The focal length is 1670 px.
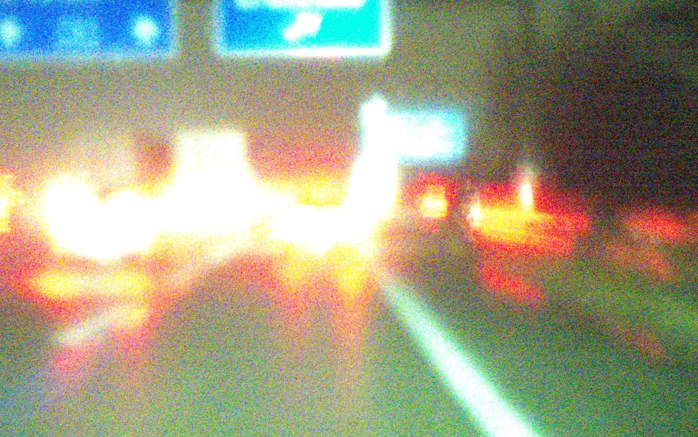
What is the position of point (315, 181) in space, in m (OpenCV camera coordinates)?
(-0.93, -1.01, 46.29)

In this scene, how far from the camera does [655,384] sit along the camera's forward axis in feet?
44.7

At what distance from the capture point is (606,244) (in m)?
28.4

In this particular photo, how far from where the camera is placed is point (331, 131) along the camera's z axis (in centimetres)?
4620

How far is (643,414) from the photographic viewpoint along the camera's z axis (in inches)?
464

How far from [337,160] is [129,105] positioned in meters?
5.92

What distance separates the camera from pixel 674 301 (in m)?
20.8

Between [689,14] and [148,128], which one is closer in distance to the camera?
[689,14]

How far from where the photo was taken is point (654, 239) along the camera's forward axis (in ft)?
87.3

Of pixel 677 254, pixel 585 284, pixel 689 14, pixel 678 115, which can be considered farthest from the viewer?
pixel 678 115

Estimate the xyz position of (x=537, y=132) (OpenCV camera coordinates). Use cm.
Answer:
(523, -237, 4650)

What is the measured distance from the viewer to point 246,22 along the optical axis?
45.9 meters

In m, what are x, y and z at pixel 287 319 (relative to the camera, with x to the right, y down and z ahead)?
(-1.72, 2.77, 46.32)

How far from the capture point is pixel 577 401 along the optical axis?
12536 millimetres

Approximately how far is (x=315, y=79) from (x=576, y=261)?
17674 mm

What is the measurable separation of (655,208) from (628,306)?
1579cm

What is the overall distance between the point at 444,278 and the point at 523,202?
9.91ft

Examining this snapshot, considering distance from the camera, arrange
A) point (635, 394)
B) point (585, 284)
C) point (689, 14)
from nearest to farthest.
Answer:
1. point (635, 394)
2. point (585, 284)
3. point (689, 14)

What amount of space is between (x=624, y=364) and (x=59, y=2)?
32961 mm

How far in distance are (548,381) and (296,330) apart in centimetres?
3280

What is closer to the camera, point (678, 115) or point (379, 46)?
point (678, 115)

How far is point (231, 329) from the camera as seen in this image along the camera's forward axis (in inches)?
1825

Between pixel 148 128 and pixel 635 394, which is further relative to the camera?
pixel 148 128
